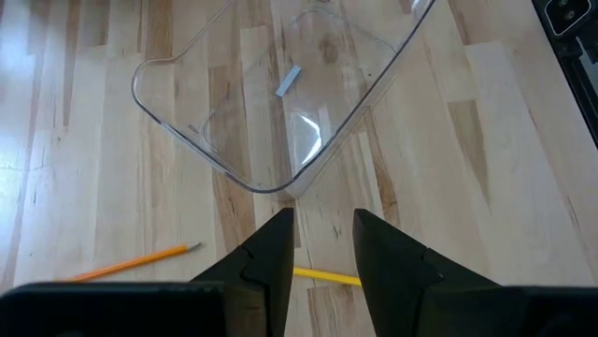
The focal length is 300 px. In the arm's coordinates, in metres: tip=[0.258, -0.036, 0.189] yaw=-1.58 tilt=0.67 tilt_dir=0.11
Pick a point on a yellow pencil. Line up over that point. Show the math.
Yellow pencil: at (321, 275)
Where the gripper would land: (331, 253)
Gap right in the image ~ -0.010 m
Gap up in the image ~ -0.021 m
Image right, in the arm's axes = (cos(yaw), sin(yaw)) = (cos(-1.58), sin(-1.58)) = (-0.009, -1.000)
Image up, in the arm's axes = (-sin(yaw), cos(yaw)) = (1.000, -0.009)
Move = gap right * image right + gap up * image up = -0.010 * (-0.009, -1.000) + (-0.021) * (1.000, -0.009) = (-0.021, 0.010) m
Target = tip + move = (0.258, -0.036) + (-0.021, 0.010) = (0.237, -0.026) m
Distance to move = sqrt((-0.021)**2 + 0.010**2) = 0.023 m
Lined up already (within 0.02 m)? 0.023 >= 0.02, so no
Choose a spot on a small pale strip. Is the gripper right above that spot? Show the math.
Small pale strip: at (287, 80)
Where the gripper would land: (331, 253)
Gap right in the image ~ -0.046 m
Gap up in the image ~ 0.202 m
Image right, in the arm's axes = (cos(yaw), sin(yaw)) = (cos(-1.58), sin(-1.58)) = (-0.009, -1.000)
Image up, in the arm's axes = (-sin(yaw), cos(yaw)) = (1.000, -0.009)
Move = gap right * image right + gap up * image up = -0.046 * (-0.009, -1.000) + 0.202 * (1.000, -0.009) = (0.202, 0.044) m
Target = tip + move = (0.258, -0.036) + (0.202, 0.044) = (0.460, 0.008) m
Distance to move = sqrt(0.202**2 + 0.044**2) = 0.207 m
Lined up (within 0.02 m)? 0.207 >= 0.02, so no
